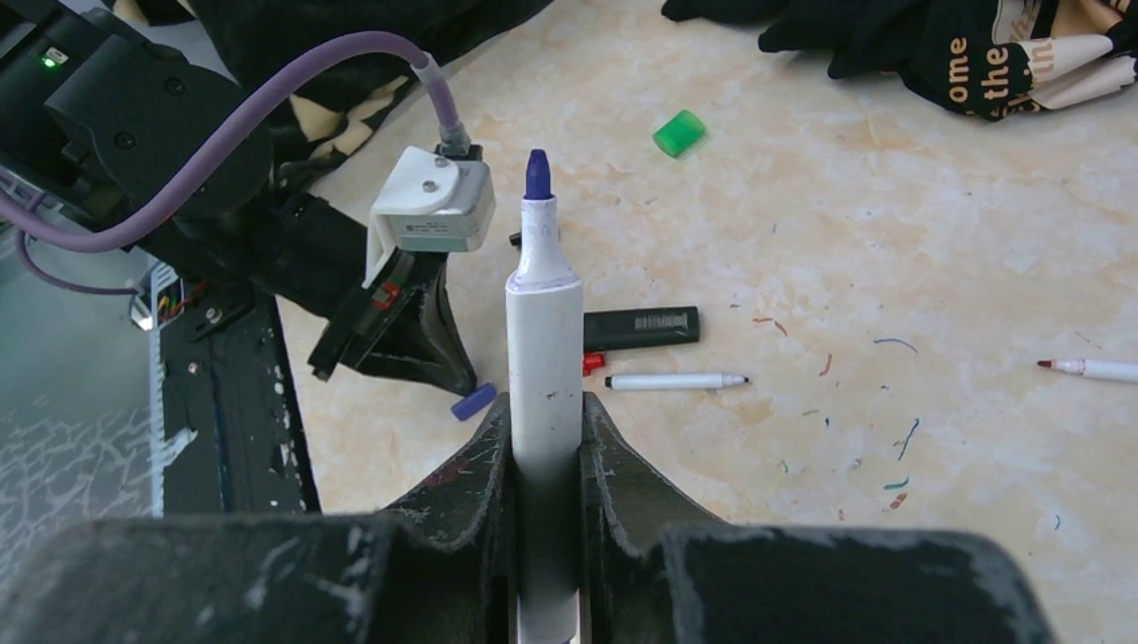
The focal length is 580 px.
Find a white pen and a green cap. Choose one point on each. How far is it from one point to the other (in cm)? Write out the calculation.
White pen: pixel (630, 381), depth ~ 35.4 cm
Green cap: pixel (681, 130), depth ~ 42.6 cm
Offset in the image plane ~ 18.3 cm
Depth offset = 42.6 - 35.4 = 7.2 cm
Distance = sqrt(offset in the image plane**2 + depth offset**2) = sqrt(18.3**2 + 7.2**2) = 19.7 cm
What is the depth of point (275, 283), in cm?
29.8
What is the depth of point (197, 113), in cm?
21.7
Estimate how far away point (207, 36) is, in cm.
53.6
